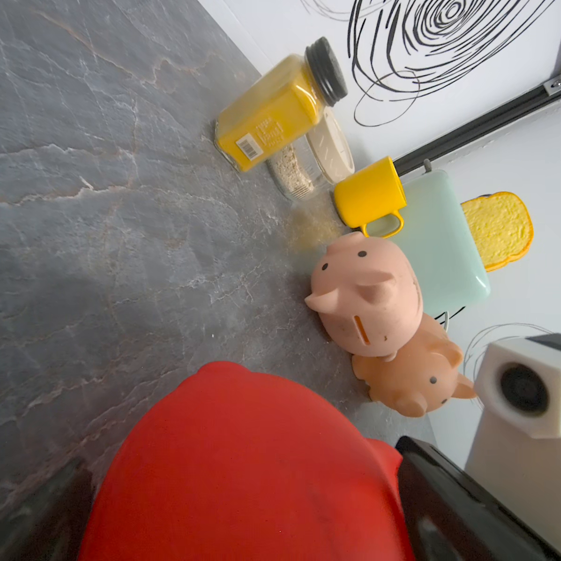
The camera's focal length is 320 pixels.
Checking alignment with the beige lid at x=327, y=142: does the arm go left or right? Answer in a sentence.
To grasp the beige lid at x=327, y=142, the jaws have to slide right.
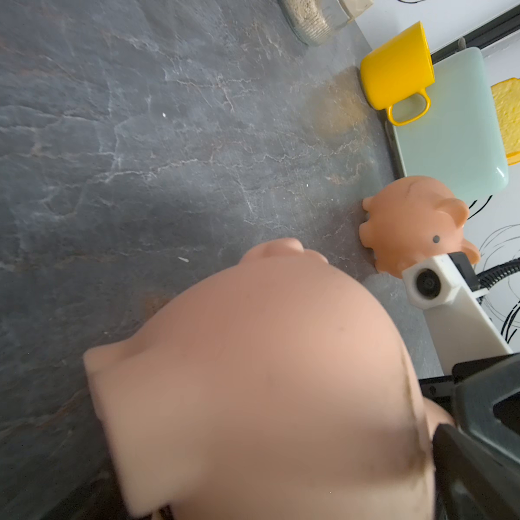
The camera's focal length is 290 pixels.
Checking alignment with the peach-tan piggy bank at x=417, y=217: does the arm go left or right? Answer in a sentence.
To grasp the peach-tan piggy bank at x=417, y=217, the jaws have to slide right.
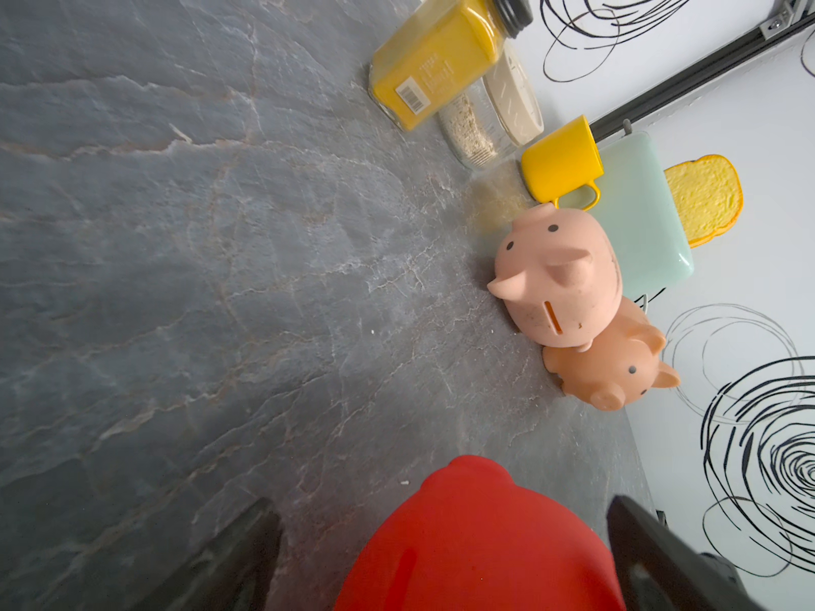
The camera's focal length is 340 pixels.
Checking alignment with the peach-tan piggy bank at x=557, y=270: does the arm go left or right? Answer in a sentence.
To grasp the peach-tan piggy bank at x=557, y=270, the jaws have to slide right.
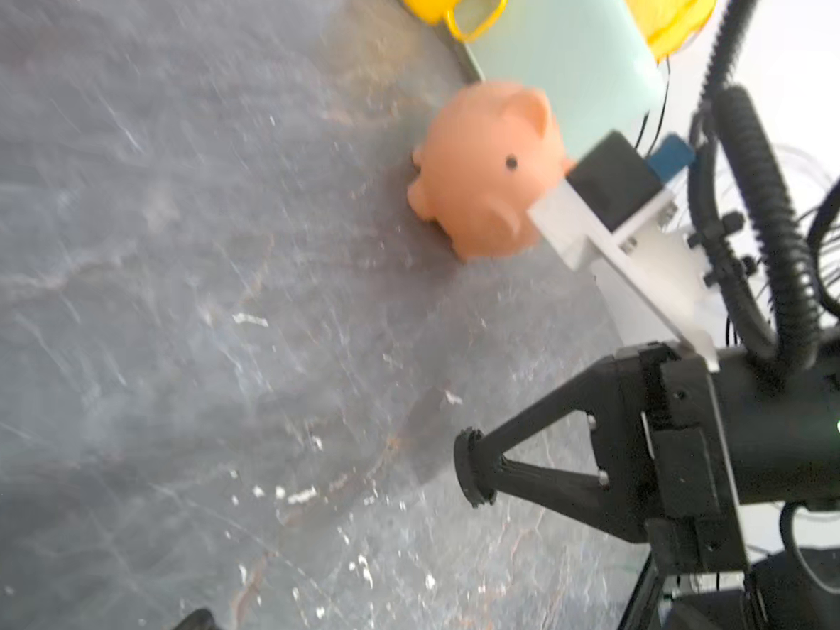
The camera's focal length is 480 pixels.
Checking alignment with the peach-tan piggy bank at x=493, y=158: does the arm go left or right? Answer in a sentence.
To grasp the peach-tan piggy bank at x=493, y=158, the jaws have to slide right.
